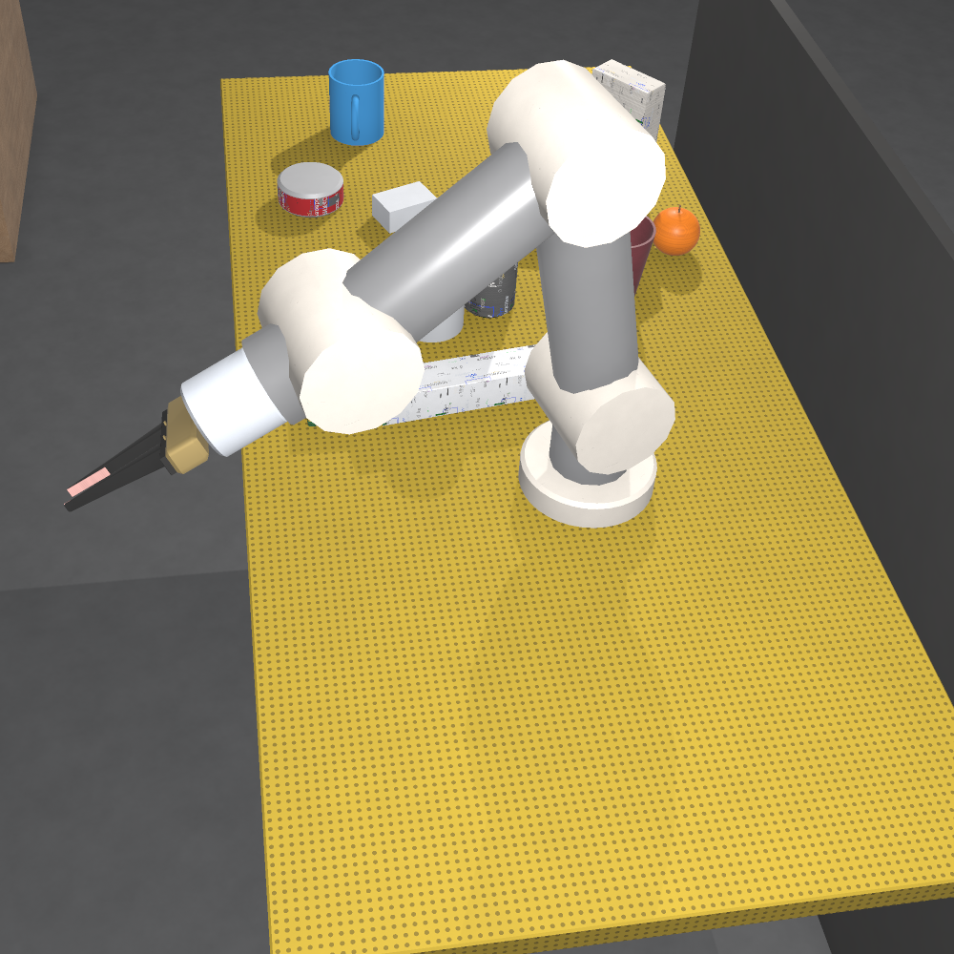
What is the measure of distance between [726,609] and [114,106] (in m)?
2.513

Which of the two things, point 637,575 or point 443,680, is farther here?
point 637,575

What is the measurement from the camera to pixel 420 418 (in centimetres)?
146.2

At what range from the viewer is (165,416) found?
116.9cm

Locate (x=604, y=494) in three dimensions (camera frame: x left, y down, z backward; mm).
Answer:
(-127, 18, -1346)

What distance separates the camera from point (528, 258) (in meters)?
1.692

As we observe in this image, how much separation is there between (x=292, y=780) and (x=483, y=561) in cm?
30.2

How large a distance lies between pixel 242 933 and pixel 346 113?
1.108 meters

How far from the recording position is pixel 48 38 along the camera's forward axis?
11.544 ft

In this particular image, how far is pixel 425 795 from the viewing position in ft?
3.700

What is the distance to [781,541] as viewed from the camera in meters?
1.360

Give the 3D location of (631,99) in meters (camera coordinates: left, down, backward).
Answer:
(-0.194, -0.474, -1.692)

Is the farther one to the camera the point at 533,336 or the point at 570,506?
the point at 533,336

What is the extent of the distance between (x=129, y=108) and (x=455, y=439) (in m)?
2.194

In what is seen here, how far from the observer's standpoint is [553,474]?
1363 millimetres

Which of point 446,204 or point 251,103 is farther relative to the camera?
point 251,103

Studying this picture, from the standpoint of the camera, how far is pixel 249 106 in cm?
192.5

